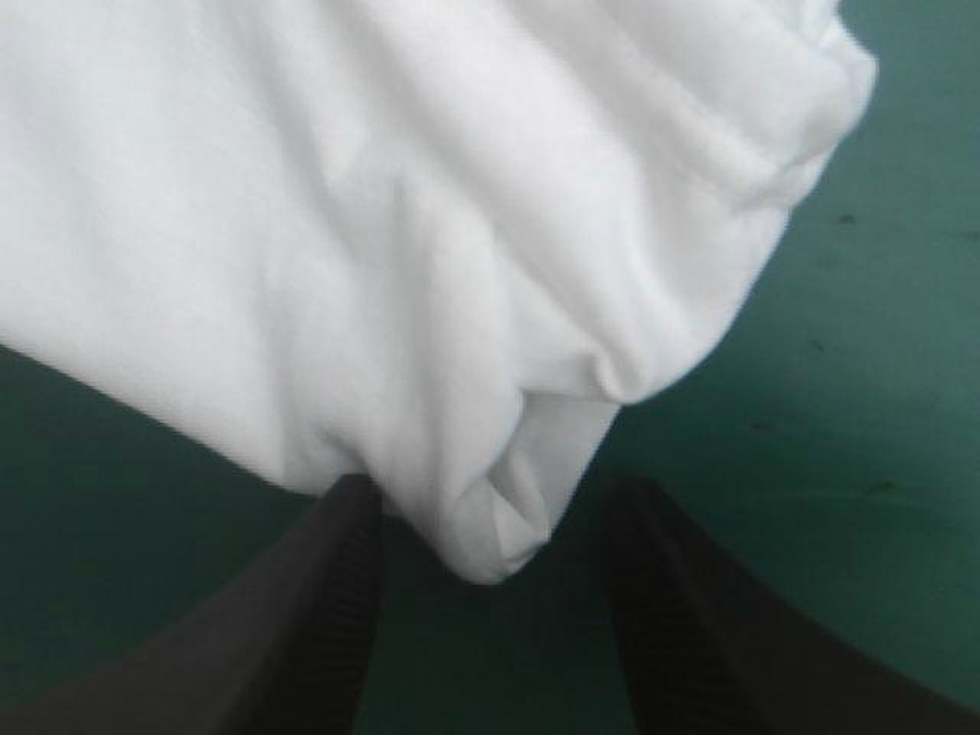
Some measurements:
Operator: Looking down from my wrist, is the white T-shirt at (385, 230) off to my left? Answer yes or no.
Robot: yes
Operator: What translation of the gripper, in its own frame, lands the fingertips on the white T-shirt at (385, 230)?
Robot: left by 1.7 cm / up by 4.7 cm / forward by 0.9 cm
